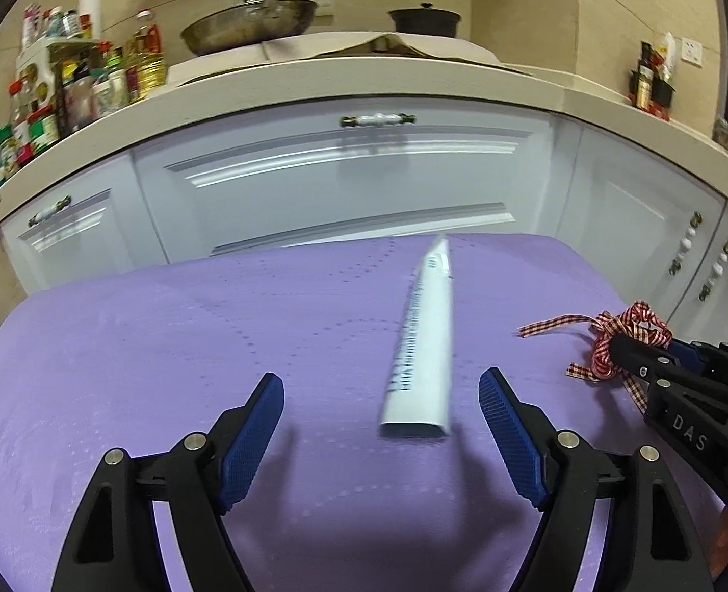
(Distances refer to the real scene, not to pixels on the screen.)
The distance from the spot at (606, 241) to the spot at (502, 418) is 604 mm.
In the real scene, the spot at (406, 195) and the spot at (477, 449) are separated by 477 mm, point to point.
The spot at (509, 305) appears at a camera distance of 208 mm.
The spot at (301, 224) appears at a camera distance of 516 mm.
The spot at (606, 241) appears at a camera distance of 478 mm.
